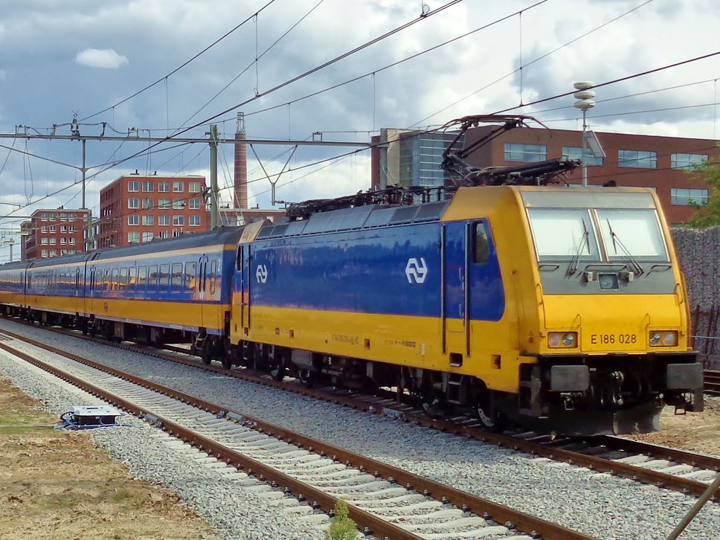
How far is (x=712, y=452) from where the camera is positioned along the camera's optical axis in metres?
11.5

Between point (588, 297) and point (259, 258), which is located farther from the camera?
point (259, 258)

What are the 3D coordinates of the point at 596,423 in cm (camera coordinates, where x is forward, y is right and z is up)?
(1169, 285, -185)

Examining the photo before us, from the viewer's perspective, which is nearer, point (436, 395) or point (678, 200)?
point (436, 395)

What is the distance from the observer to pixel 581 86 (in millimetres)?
19899

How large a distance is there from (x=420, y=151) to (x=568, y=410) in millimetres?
60462

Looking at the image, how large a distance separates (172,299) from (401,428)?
1571cm

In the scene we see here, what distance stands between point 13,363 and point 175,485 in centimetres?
1723

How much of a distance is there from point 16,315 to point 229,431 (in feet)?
162

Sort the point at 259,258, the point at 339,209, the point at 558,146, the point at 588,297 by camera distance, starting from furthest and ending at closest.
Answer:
1. the point at 558,146
2. the point at 259,258
3. the point at 339,209
4. the point at 588,297

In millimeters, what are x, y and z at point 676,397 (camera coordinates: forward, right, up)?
(11848, 3856, -1554)

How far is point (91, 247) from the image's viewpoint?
45110mm

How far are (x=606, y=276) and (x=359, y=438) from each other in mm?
3866

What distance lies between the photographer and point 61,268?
43148 millimetres

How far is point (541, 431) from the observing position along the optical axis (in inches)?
468

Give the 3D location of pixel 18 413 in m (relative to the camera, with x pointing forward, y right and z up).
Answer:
(15.82, -5.56, -2.33)

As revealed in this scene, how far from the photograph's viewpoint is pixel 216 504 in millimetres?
8956

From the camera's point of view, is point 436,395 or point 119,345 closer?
point 436,395

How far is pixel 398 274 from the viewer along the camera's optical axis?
14.5 m

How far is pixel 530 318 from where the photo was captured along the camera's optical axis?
37.3 feet

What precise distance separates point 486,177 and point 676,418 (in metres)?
4.69

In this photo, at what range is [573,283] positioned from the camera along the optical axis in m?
11.6

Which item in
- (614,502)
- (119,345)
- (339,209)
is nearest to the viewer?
(614,502)
